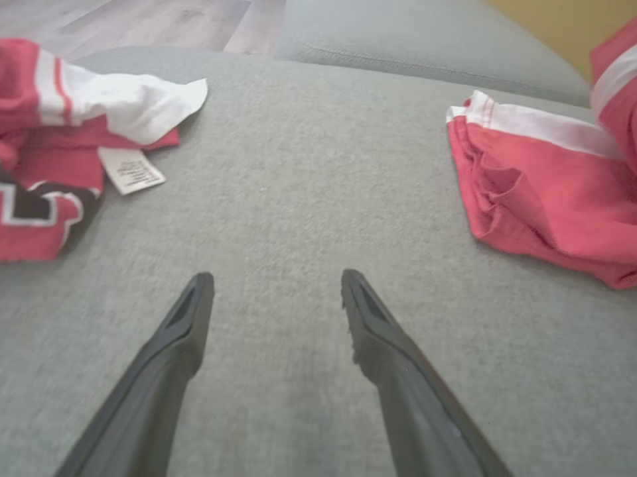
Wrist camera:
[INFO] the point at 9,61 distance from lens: 0.137 m.
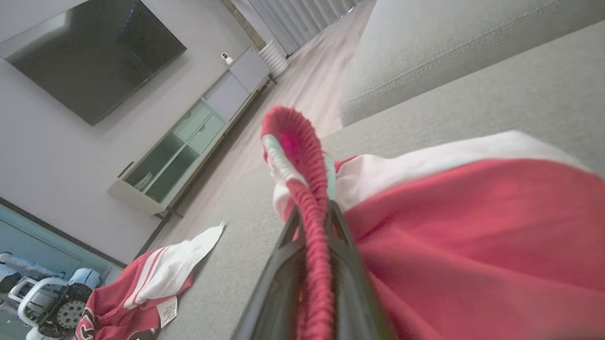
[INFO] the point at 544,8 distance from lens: 0.295 m.
